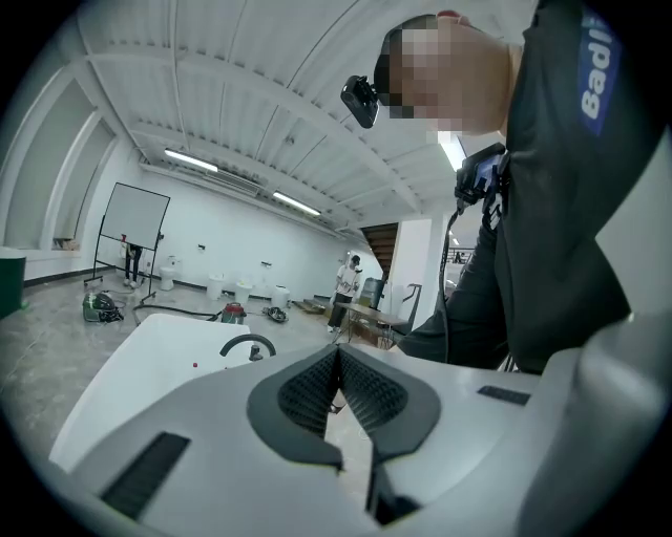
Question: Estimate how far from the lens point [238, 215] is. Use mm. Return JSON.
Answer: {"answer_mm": 3811}

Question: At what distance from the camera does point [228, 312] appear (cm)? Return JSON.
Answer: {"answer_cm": 181.6}

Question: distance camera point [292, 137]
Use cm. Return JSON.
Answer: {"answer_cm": 191.8}

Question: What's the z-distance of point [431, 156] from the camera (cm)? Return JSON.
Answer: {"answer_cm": 167.7}

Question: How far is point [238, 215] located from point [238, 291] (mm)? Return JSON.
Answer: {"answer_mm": 2046}

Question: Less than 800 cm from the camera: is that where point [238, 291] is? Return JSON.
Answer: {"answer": true}

